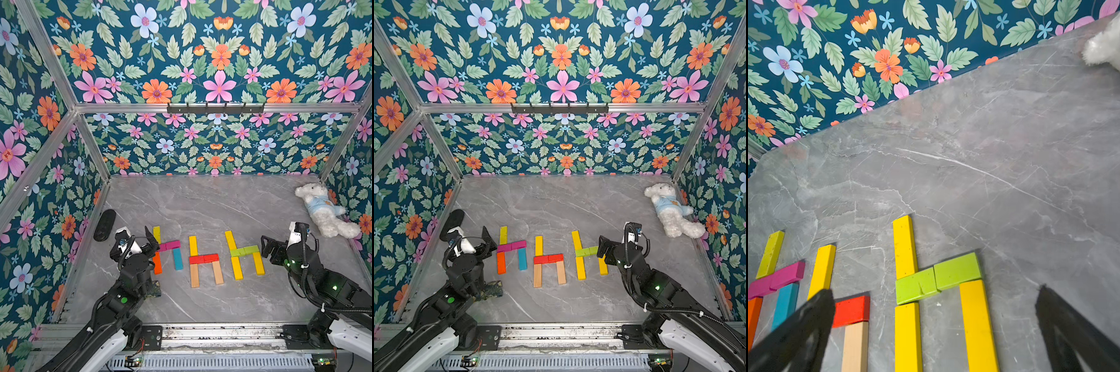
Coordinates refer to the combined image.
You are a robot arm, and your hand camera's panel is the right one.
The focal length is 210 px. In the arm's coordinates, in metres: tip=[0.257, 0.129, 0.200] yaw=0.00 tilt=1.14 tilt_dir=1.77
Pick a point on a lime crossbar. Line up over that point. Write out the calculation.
Lime crossbar: at (935, 280)
Where the gripper would land: (996, 329)
Gap right in the picture: about -0.066 m
Gap up in the picture: about 0.052 m
Picture right, in the arm's axes = (cos(yaw), sin(yaw)) = (cos(0.00), sin(0.00)) = (1.000, 0.000)
Picture up, in the arm's axes = (-sin(yaw), cos(yaw)) = (0.000, 1.000)
Move = gap right * picture right + gap up * picture up = -0.066 * (1.000, 0.000) + 0.052 * (0.000, 1.000) = (-0.066, 0.052) m
Target = tip + move = (0.257, 0.129) + (-0.066, 0.052) = (0.191, 0.181) m
Length of the move = sqrt((-0.066)^2 + 0.052^2) = 0.084 m
Lined up before the move (within 0.02 m)? 0.084 >= 0.02, so no
